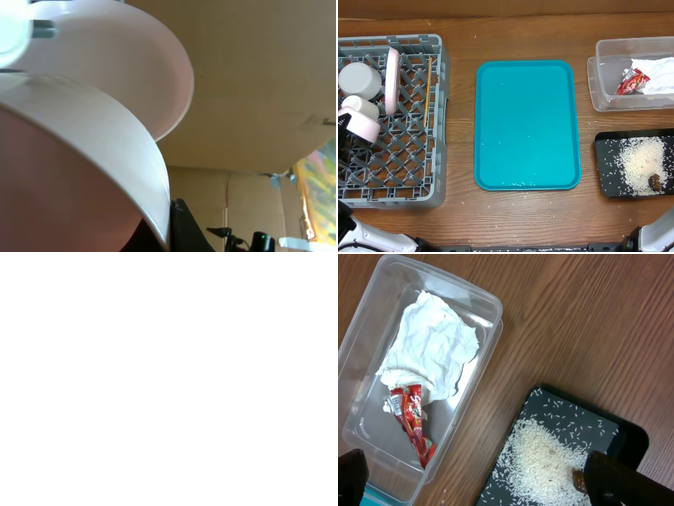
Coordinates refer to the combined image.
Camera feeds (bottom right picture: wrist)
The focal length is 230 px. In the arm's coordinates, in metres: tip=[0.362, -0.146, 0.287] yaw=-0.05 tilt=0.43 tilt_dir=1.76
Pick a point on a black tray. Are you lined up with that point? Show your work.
Black tray: pixel (623, 428)
Going straight down, the gripper lands at: (493, 398)
Error right in the picture ≈ 0.205 m
Error up in the picture ≈ -0.044 m
Picture right, in the arm's axes = (cos(yaw), sin(yaw)) = (cos(-0.05), sin(-0.05)) = (0.999, -0.050)
Picture up, in the arm's axes = (-sin(yaw), cos(yaw)) = (0.050, 0.999)
Move = error right * picture right + error up * picture up = 0.205 * (0.999, -0.050) + (-0.044) * (0.050, 0.999) = (0.203, -0.054) m
New position = tip + move = (0.362, -0.146) + (0.203, -0.054) = (0.565, -0.200) m
Distance to move = sqrt(0.203^2 + (-0.054)^2) = 0.210 m
Lined up (within 0.02 m)? 0.210 >= 0.02, so no
